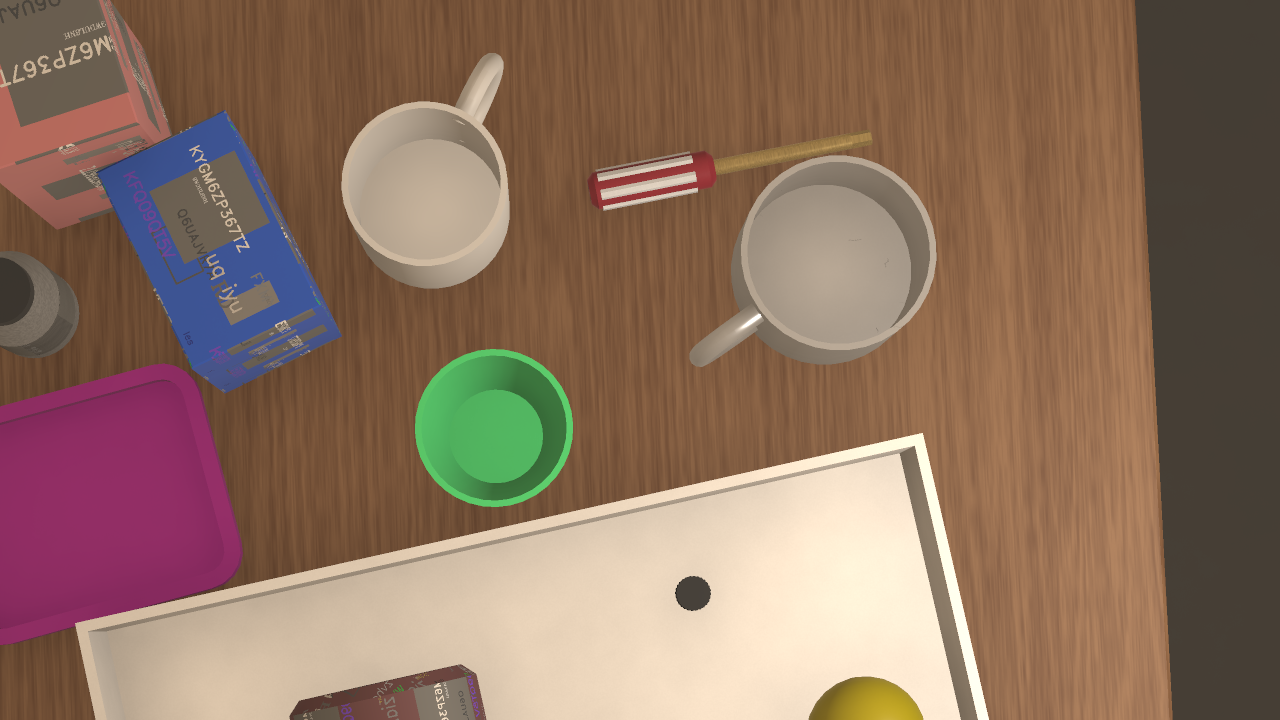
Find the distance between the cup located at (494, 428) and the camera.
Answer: approx. 1.74 meters
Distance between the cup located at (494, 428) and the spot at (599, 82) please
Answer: approx. 0.18 meters
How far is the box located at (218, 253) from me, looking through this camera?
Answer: approx. 1.58 meters
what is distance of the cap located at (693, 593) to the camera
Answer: approx. 1.72 meters
